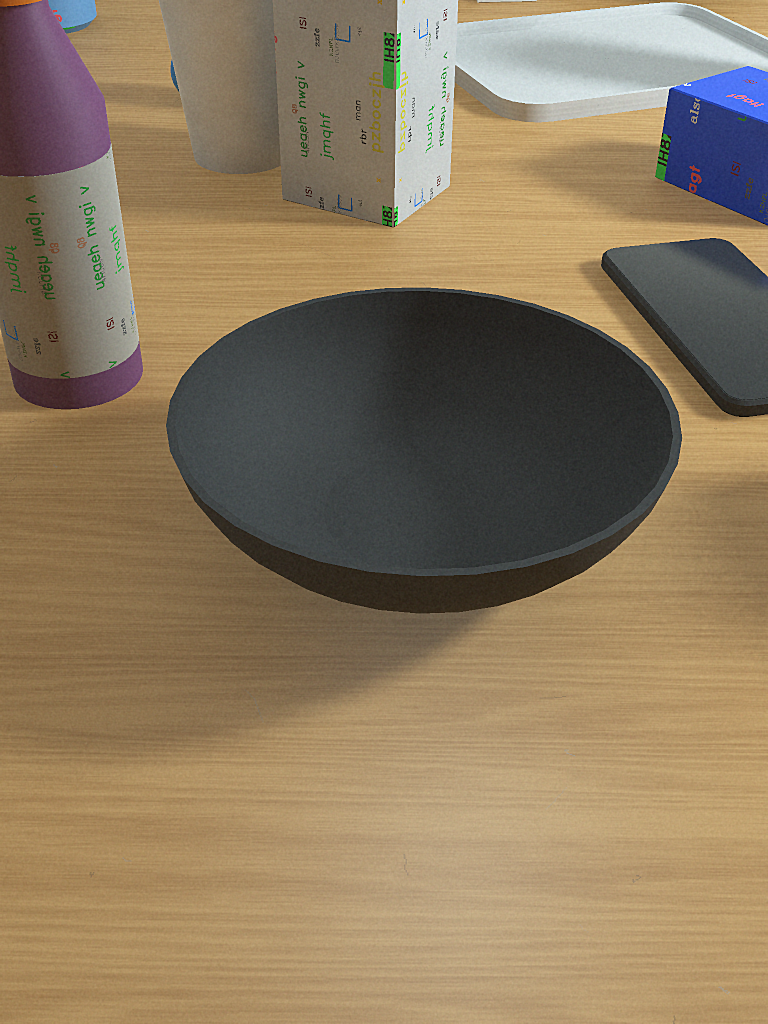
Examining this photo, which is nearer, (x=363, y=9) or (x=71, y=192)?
(x=71, y=192)

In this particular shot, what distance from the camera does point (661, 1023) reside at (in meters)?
0.271

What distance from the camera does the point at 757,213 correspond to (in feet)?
2.036

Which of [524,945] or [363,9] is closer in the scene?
[524,945]

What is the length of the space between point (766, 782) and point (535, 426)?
0.167m

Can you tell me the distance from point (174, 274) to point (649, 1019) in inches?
16.40

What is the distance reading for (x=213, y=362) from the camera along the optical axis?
1.361 ft

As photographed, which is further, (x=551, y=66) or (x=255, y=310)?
(x=551, y=66)

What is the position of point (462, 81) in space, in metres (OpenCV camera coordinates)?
(0.054, -0.297, 0.788)

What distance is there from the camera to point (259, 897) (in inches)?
11.65

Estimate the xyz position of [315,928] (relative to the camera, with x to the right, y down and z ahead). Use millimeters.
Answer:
(-17, 106, 289)

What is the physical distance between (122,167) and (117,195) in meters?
0.248

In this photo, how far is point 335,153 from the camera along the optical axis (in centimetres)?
60.5

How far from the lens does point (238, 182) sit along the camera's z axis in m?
0.659

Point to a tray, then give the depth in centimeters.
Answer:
[598,59], 83.3 centimeters

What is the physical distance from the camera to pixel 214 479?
394 mm

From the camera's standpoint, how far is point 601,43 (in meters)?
0.863

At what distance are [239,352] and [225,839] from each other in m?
0.189
